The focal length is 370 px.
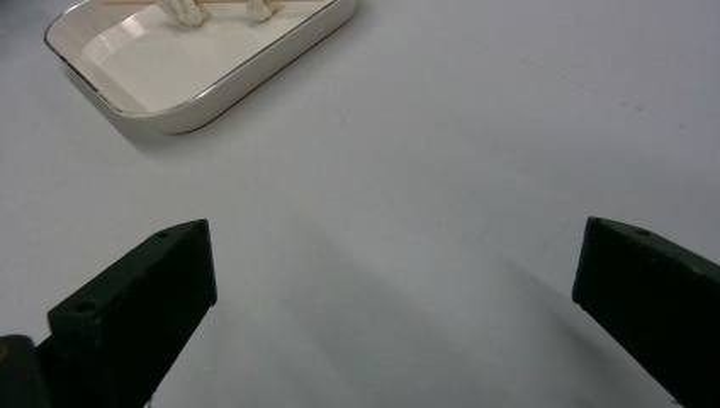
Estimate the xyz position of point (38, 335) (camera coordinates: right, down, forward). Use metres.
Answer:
(-0.101, 0.041, 0.115)

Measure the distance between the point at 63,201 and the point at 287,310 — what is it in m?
0.12

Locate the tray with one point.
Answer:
[211,84]

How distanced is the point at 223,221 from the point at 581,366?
0.12m

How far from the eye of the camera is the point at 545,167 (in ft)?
0.44

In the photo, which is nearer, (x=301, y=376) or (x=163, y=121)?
(x=301, y=376)

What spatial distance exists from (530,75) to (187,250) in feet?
0.51

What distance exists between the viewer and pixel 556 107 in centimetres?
14.9

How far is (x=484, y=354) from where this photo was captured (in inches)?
4.01

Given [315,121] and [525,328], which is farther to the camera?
[315,121]

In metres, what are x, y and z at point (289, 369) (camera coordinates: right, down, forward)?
(-0.020, 0.048, 0.107)

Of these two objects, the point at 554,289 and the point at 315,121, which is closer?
the point at 554,289

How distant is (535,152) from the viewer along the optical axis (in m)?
0.14

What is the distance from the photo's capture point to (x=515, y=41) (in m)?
0.18

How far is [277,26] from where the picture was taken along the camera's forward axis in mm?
210

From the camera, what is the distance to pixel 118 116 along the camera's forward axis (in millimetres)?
189

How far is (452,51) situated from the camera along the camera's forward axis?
17.8cm

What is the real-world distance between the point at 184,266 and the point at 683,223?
144mm
